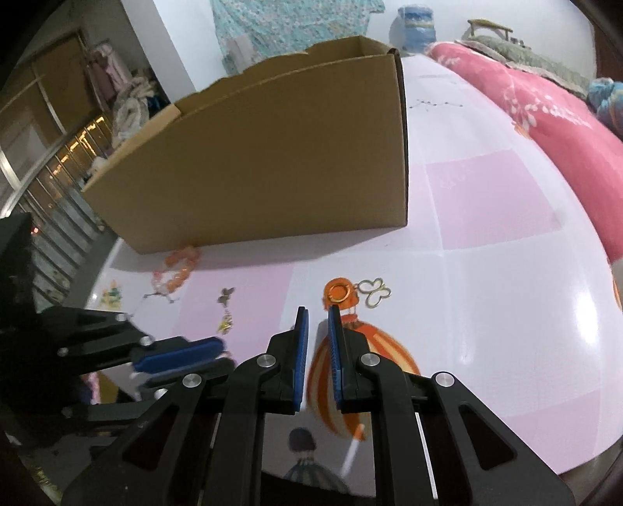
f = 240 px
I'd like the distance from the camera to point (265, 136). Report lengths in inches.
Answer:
4.1 inches or so.
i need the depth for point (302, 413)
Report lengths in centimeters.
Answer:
The depth is 10.4 centimeters.
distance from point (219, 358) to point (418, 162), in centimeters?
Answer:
Roughly 21.6 centimeters.
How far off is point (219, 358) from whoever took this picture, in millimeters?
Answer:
122 millimeters from the camera.
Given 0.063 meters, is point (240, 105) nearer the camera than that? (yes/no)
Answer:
no
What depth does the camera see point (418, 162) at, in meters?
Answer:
Around 0.188 meters.
